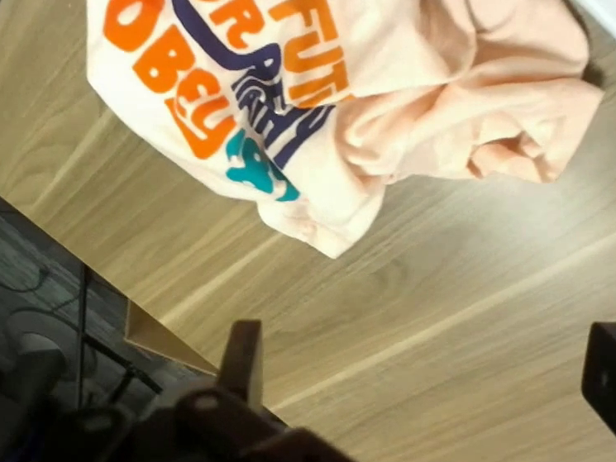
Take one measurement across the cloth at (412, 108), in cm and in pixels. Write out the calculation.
Real span ≈ 32.2 cm
Opposite edges: (111, 108), (596, 108)
Apparent span = 596 − 111 = 485 px
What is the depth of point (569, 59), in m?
0.372
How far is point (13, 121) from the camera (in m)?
0.536
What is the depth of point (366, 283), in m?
0.546
